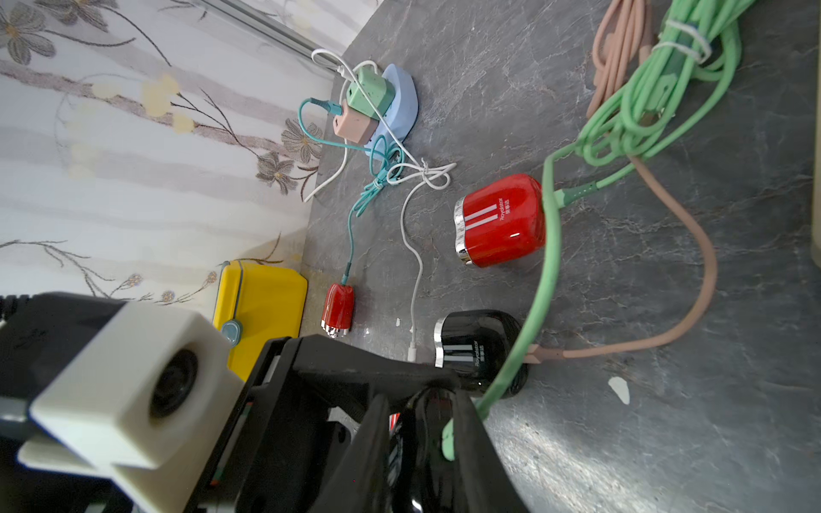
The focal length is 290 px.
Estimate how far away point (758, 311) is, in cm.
11.8
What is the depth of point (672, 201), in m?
0.146
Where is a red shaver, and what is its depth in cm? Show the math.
Pixel: (500, 214)
Edge pixels: (489, 185), (509, 260)
Apparent size = √((509 - 489)² + (260 - 185)²) = 78 px
True size ≈ 5.1 cm
Depth = focal length · true size / apparent size = 290 · 5.1 / 78 = 19.0 cm
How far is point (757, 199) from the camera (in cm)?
12.3
